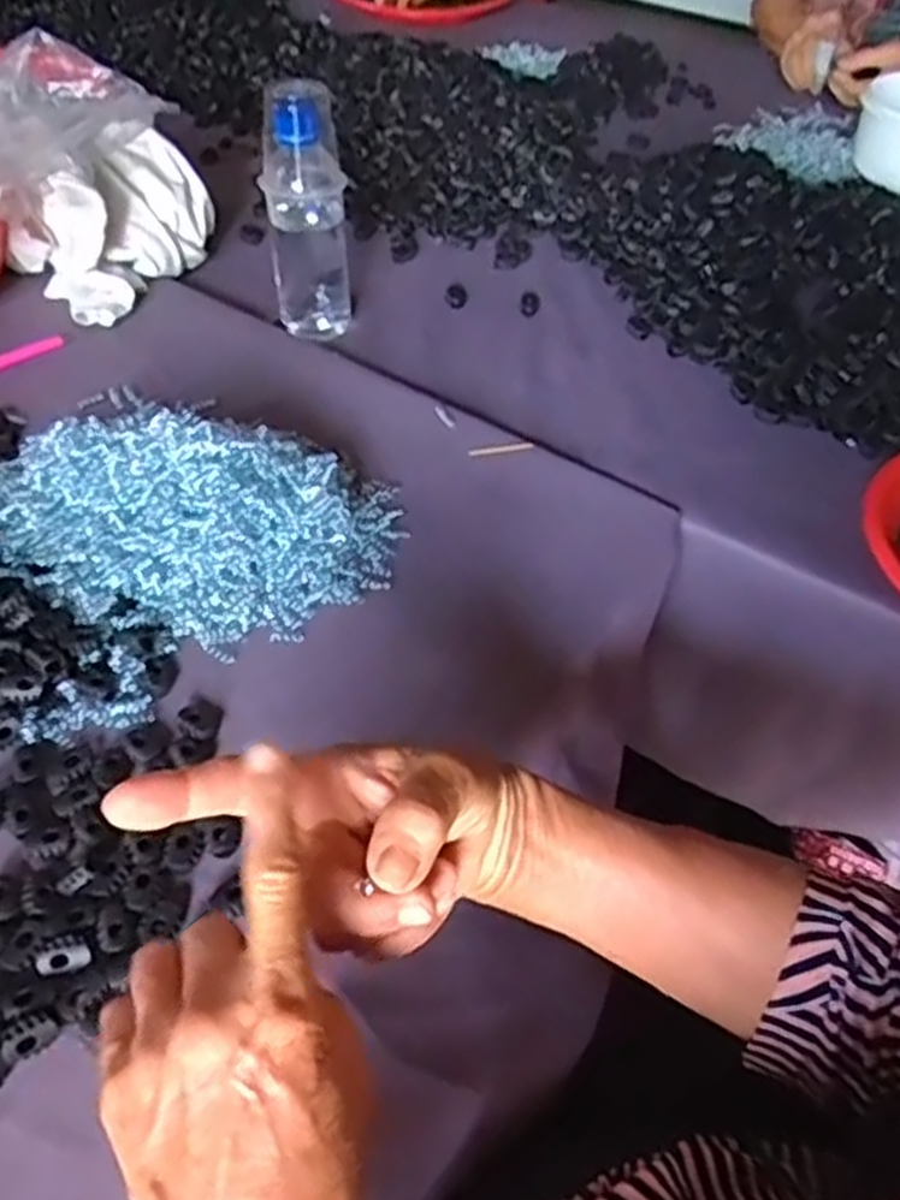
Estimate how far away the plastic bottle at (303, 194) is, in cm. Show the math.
Opposite edges: (296, 78), (308, 338)
Physical size: about 19.8 cm
Size in the image = sqrt((308 - 296)^2 + (338 - 78)^2) = 260 px
Focal length: about 930 px
Distance from the camera = focal length * physical size / size in the image = 930 * 19.8 / 260 = 70.8 cm
